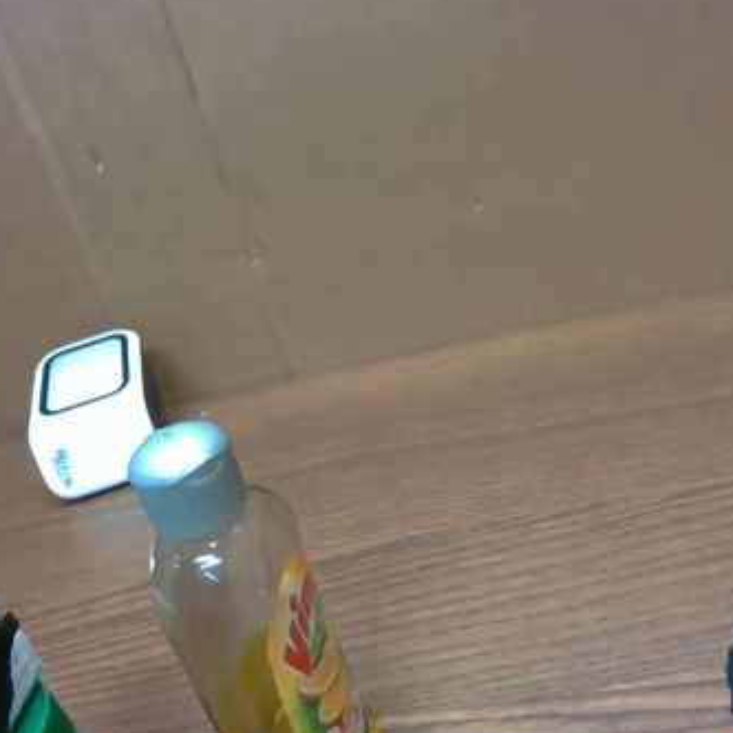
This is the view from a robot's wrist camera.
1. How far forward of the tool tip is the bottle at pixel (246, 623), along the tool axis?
97 mm
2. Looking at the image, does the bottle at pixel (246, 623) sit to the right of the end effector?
no
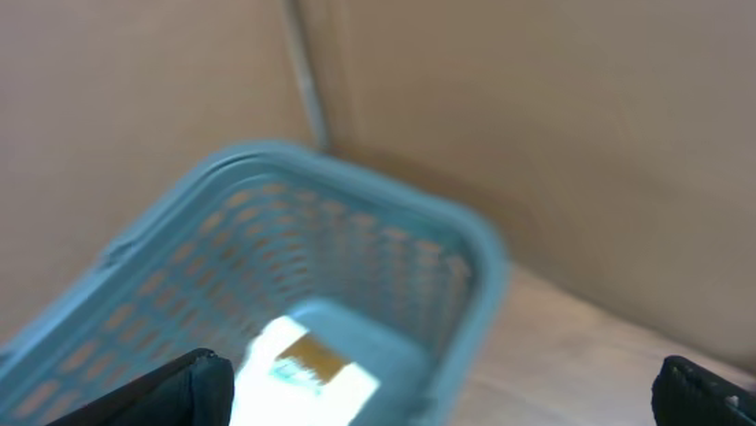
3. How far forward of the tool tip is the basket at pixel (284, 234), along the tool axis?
367 mm
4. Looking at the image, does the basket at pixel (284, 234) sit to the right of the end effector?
no
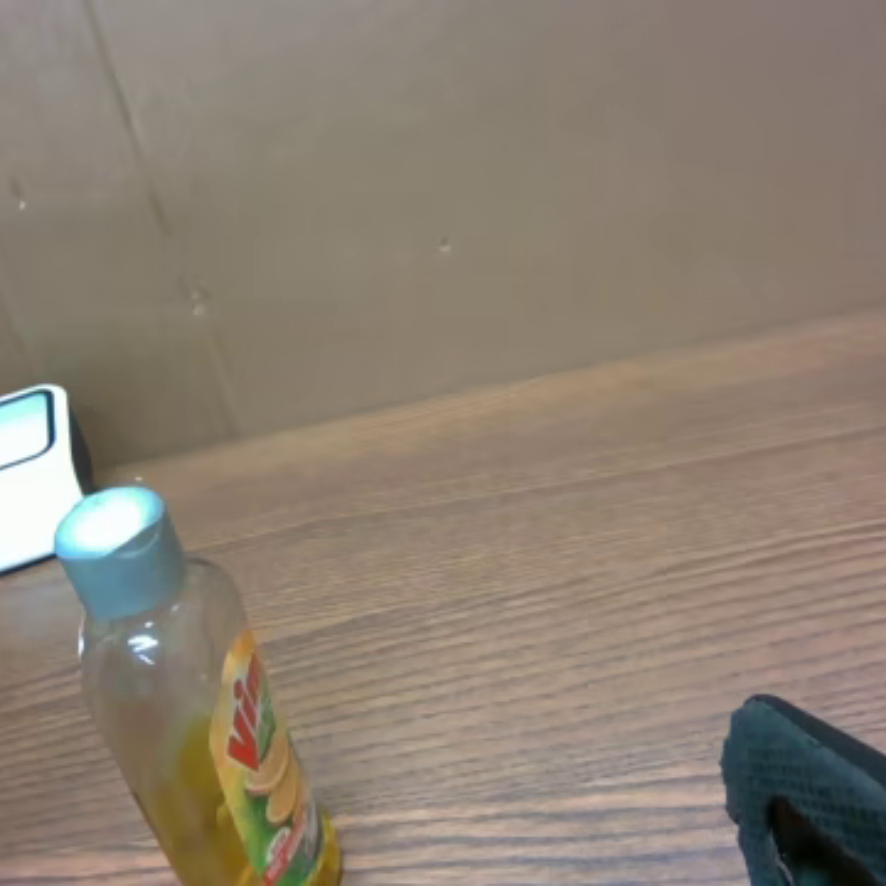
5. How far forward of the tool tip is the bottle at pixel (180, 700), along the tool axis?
99 mm
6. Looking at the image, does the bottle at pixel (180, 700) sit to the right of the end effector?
no
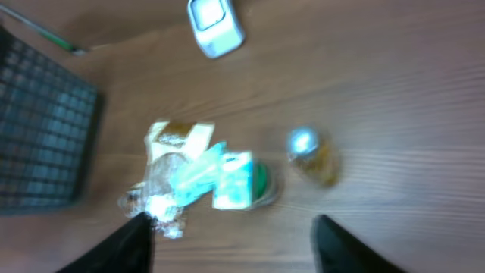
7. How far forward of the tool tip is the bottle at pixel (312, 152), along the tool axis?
165 mm
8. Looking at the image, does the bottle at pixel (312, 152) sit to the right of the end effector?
yes
